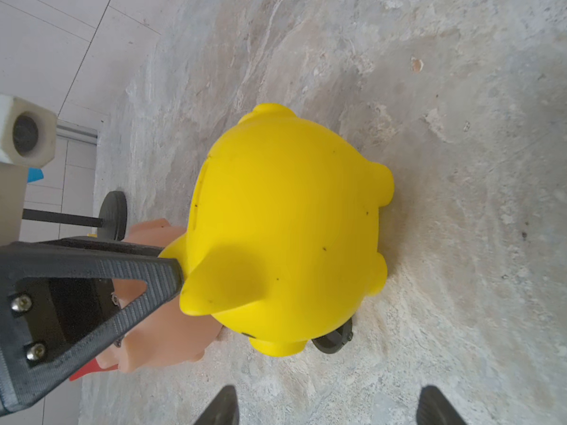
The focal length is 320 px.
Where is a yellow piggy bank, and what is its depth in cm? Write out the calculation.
Location: (283, 264)
Endpoints: (238, 331), (339, 136)
Apparent span = √((339 − 238)² + (331 − 136)²) = 220 px
Actual span ≈ 9.9 cm
Depth = focal length × actual span ÷ apparent span = 320 × 9.9 ÷ 220 = 14.4 cm
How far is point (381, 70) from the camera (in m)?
0.224
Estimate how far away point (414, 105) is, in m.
0.203
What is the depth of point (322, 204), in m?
0.145
